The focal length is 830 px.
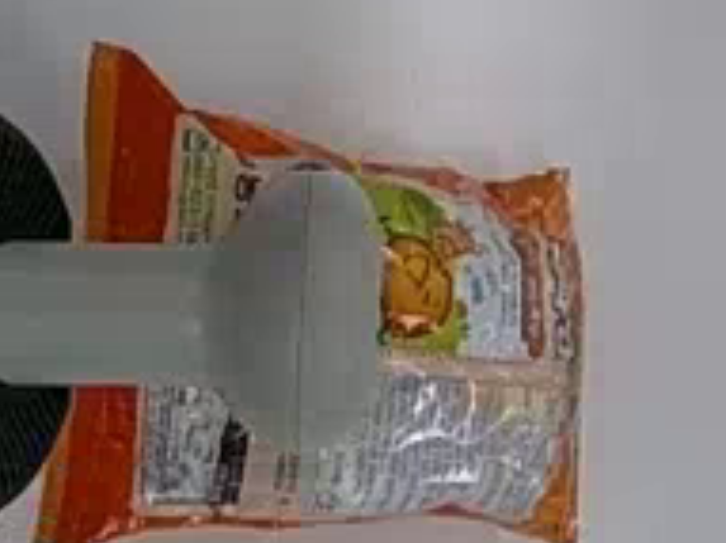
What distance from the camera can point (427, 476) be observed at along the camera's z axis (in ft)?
0.991

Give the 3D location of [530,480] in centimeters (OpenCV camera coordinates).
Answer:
(6.8, 8.6, 33.6)

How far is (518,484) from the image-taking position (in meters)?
0.330

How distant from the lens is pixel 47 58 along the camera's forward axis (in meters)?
0.302

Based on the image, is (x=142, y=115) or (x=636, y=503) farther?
(x=636, y=503)

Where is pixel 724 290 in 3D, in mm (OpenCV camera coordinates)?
(211, 12, 491)

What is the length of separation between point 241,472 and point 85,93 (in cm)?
15.3

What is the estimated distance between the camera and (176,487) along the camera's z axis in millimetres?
265

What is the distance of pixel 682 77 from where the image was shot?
49.4cm

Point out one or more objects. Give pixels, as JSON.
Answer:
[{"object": "scanner", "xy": [302, 313]}]

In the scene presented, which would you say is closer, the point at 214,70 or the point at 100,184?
the point at 100,184

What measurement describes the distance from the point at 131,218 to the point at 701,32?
1.262 ft

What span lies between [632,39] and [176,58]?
0.273 metres

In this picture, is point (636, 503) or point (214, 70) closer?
point (214, 70)

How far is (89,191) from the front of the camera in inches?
10.94

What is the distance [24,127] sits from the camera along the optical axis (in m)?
0.294

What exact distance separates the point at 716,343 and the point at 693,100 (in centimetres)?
14.3

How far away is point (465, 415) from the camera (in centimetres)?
31.0
